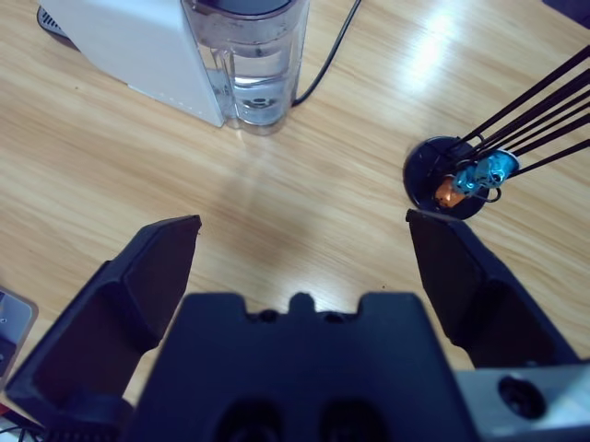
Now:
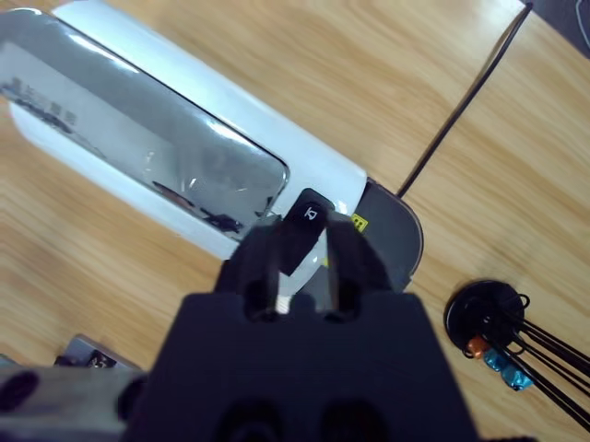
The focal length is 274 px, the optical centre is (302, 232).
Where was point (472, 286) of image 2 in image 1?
[423, 144]
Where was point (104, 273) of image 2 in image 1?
[2, 183]
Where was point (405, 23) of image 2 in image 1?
out of view
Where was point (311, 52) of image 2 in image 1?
out of view
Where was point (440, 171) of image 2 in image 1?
[360, 43]
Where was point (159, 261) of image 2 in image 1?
[67, 160]
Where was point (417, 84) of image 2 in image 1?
out of view
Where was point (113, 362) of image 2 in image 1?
[2, 295]
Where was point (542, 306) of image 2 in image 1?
hidden
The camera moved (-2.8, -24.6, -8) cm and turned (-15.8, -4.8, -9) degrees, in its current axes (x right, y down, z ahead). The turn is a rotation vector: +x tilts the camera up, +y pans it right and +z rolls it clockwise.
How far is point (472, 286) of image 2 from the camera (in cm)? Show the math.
Match in image 1: (423, 144)
Lens distortion: small
With the camera's turn undone = (423, 144) rotated by (15.8, 4.8, 9) degrees = (492, 71)
Parallax in y = 71 - 286 = -215 px
Pixels from centre = 71 - 232 = -161 px
Depth = (focal length * move down - pixels from centre * move ahead) / parallax = (274 * (-24.6) - (-161) * (-8)) / (-215) = (-6740.4 - 1288) / (-215) = -8028.4 / (-215) = 37.3 cm
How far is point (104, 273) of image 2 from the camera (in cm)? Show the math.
Match in image 1: (2, 183)
Lens distortion: too large to triangulate
Depth by eye ≈ 37.4 cm
